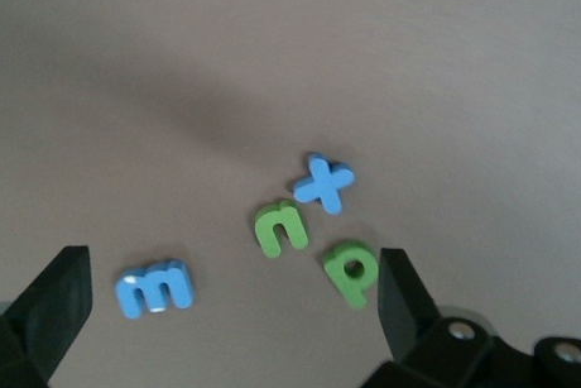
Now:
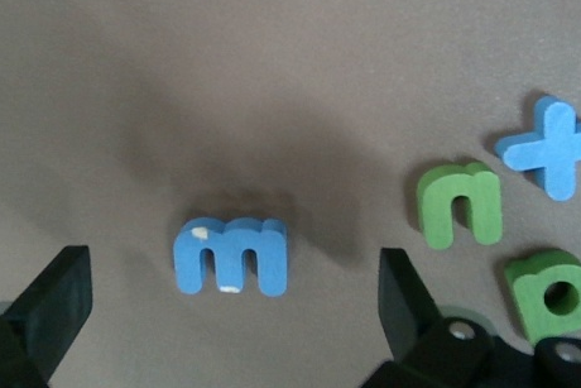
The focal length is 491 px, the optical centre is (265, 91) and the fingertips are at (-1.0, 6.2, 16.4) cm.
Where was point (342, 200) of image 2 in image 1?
[212, 240]
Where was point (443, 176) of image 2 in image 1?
[263, 214]
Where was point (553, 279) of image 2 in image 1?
[346, 259]
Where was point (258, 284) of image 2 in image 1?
[174, 303]
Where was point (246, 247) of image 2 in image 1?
[161, 281]
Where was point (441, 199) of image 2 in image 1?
[266, 228]
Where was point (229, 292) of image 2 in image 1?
[158, 311]
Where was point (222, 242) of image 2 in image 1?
[145, 281]
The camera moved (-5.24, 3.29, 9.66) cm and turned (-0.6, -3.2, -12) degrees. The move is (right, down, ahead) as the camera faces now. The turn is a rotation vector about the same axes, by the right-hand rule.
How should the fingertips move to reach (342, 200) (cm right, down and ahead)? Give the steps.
Same point in image 1: (212, 240)
Lens distortion: small
With the camera's turn undone = (212, 240) rotated by (0.6, 3.2, 12) degrees = (211, 222)
Disparity in x = 211 − 342 = -131 px
Pixels from centre = 211 − 265 = -54 px
Depth = (focal length × move right − pixels from centre × move ahead) ÷ disparity = (491 × (-5.24) − (-54) × 9.66) ÷ (-131) = (-2572.84 − (-521.64)) ÷ (-131) = -2051.2 ÷ (-131) = 15.7 cm
Right of the camera = (x − centre x) × depth ÷ focal length = (342 − 265) × 15.7 ÷ 491 = 2.5 cm
Down from the camera = (y − centre y) × depth ÷ focal length = (200 − 91) × 15.7 ÷ 491 = 3.5 cm
Offset = (right, down, depth) − fingertips = (2.5, 3.5, 15.7) − (-1.0, 6.2, 16.4) = (3.5, -2.7, -0.7) cm
Between the fingers? no
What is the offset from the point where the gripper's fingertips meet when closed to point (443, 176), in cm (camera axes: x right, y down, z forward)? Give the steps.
Same point in image 1: (263, 214)
Lens distortion: small
With the camera's turn undone = (263, 214) rotated by (0.6, 3.2, 12) degrees = (265, 208)
Disparity in x = 265 − 443 = -178 px
Pixels from centre = 265 − 265 = 0 px
Depth = (focal length × move right − pixels from centre × move ahead) ÷ disparity = (491 × (-5.24) − 0 × 9.66) ÷ (-178) = (-2572.84 − 0) ÷ (-178) = -2572.84 ÷ (-178) = 14.5 cm
Right of the camera = (x − centre x) × depth ÷ focal length = (443 − 265) × 14.5 ÷ 491 = 5.3 cm
Down from the camera = (y − centre y) × depth ÷ focal length = (176 − 91) × 14.5 ÷ 491 = 2.5 cm
Offset = (right, down, depth) − fingertips = (5.3, 2.5, 14.5) − (-1.0, 6.2, 16.4) = (6.3, -3.7, -1.9) cm
Between the fingers? no
